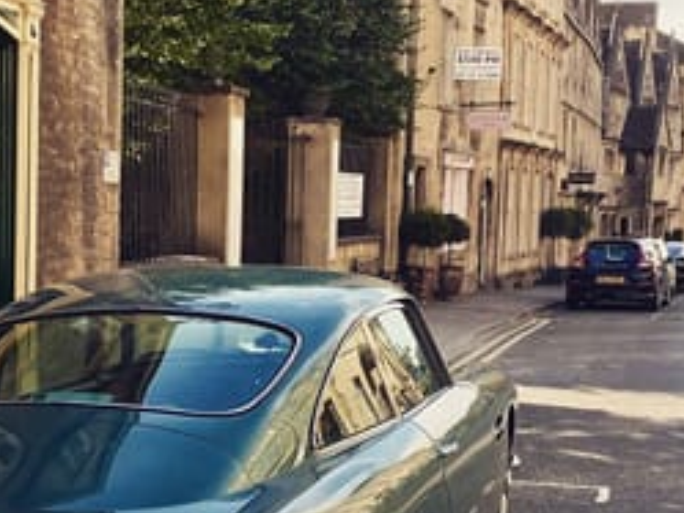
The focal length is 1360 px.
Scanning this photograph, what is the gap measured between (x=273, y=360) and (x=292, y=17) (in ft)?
64.5

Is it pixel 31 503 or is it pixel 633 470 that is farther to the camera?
pixel 633 470

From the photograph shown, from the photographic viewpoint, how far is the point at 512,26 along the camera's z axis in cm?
3915

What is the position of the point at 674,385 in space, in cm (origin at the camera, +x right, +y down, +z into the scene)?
(366, 143, 1517)

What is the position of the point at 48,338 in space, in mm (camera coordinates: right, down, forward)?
(-1047, 293, 4790)

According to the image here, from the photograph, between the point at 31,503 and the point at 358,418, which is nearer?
the point at 31,503

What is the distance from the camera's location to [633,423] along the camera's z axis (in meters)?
12.1

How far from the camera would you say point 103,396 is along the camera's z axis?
14.2ft

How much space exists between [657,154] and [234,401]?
67.6 m

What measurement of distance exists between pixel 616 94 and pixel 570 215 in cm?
2236

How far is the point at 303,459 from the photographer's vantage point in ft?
13.5

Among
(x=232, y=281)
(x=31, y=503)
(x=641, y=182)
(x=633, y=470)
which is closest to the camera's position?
(x=31, y=503)

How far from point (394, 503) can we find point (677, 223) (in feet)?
251

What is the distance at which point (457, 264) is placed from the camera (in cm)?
2998

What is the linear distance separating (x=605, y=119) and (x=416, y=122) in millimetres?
34256

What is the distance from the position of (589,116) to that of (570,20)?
7300 mm

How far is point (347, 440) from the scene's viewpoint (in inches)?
175

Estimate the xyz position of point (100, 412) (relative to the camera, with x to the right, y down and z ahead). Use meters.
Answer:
(-0.76, 0.49, 4.20)

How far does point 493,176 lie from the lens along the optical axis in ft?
122

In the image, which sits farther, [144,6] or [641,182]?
[641,182]

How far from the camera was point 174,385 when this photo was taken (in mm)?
4343

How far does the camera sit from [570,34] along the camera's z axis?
1953 inches

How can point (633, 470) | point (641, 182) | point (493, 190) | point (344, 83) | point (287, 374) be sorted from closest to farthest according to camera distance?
point (287, 374) → point (633, 470) → point (344, 83) → point (493, 190) → point (641, 182)
